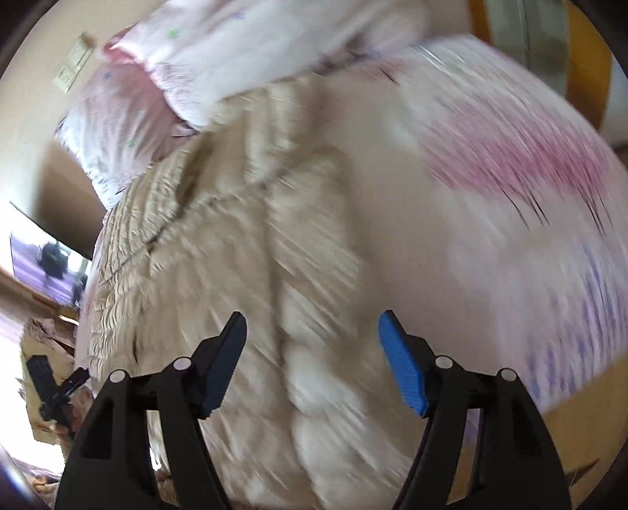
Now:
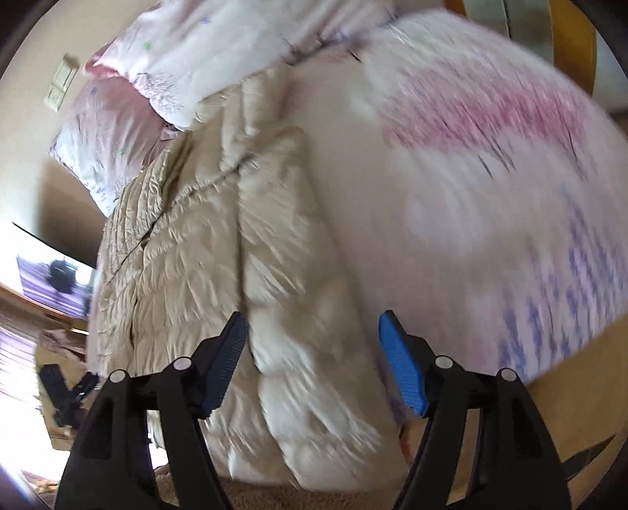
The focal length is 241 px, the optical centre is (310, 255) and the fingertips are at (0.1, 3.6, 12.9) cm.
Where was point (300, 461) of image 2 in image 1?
[334, 493]
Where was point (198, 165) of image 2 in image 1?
[220, 172]
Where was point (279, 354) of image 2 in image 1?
[323, 394]
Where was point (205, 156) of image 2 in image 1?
[228, 163]
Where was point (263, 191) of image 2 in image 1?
[300, 215]
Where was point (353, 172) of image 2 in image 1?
[397, 207]
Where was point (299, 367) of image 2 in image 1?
[344, 406]
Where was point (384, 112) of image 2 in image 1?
[424, 144]
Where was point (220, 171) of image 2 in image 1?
[245, 183]
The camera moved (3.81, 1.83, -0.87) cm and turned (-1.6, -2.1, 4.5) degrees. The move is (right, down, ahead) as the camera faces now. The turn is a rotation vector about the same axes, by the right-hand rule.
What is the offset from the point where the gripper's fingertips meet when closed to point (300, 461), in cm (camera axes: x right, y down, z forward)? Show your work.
Same point in image 1: (334, 493)
Lens distortion: too large to triangulate
Depth ≈ 10.7 cm
Right of the camera ≈ -0.6 cm
Down from the camera ≈ 12.5 cm
From the fingertips = (right, down, depth) - fingertips = (-0.6, 12.5, 10.7) - (0.1, 3.6, 12.9) = (-0.7, 8.9, -2.2) cm
Between the fingers? no
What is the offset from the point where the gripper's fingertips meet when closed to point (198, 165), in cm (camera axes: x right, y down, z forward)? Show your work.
Same point in image 1: (220, 172)
Lens distortion: too large to triangulate
Depth ≈ 26.5 cm
Right of the camera ≈ -14.2 cm
Down from the camera ≈ -11.4 cm
From the fingertips = (right, down, depth) - fingertips = (-14.2, -11.4, 26.5) - (0.1, 3.6, 12.9) = (-14.3, -15.0, 13.6) cm
Between the fingers? no
